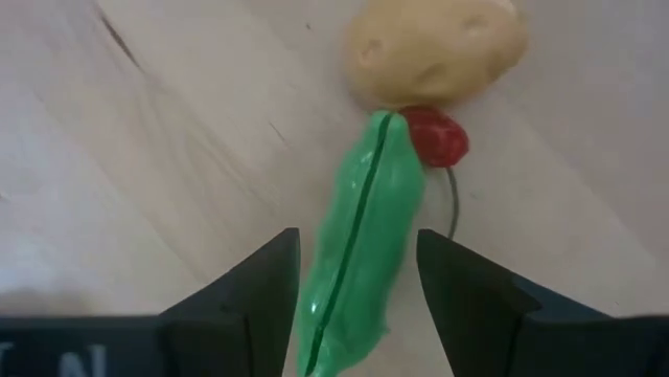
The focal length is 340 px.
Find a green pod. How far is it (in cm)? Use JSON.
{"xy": [379, 187], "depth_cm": 10.8}
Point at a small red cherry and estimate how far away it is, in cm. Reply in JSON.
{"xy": [440, 139], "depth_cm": 11.8}
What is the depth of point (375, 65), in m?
0.112
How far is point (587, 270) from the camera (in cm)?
13.1
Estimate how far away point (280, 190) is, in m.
0.144
